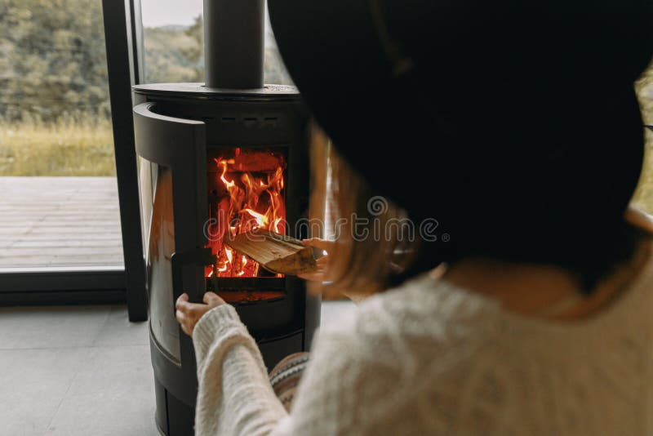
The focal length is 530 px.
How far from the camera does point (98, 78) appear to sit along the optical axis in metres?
2.19

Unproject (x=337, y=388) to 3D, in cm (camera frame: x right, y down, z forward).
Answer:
(1, 15, 47)

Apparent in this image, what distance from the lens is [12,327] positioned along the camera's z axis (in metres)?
2.25

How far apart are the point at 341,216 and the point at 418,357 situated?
0.69ft

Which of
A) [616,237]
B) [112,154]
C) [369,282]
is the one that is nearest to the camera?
[616,237]

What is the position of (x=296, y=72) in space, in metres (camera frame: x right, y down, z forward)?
(-0.03, -0.15, 0.54)

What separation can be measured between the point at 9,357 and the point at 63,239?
0.61 m

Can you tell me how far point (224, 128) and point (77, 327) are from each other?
1.47 m

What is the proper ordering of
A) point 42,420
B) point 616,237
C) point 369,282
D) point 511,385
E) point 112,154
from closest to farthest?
point 511,385 → point 616,237 → point 369,282 → point 42,420 → point 112,154

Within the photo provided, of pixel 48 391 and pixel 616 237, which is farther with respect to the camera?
pixel 48 391

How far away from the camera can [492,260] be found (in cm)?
48

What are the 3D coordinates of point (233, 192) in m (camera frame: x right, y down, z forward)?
(-0.24, -0.07, 1.39)

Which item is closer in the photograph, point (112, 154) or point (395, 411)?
point (395, 411)

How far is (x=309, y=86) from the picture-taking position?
0.53 meters

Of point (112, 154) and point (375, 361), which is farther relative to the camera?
point (112, 154)

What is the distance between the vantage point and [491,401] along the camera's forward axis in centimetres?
44

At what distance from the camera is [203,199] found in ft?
3.81

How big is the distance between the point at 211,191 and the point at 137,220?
0.91 metres

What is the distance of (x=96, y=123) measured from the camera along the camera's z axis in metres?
2.20

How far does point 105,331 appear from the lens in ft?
7.33

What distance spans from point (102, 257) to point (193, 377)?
127 centimetres

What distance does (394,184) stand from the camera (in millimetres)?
497

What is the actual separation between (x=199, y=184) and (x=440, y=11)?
0.80m
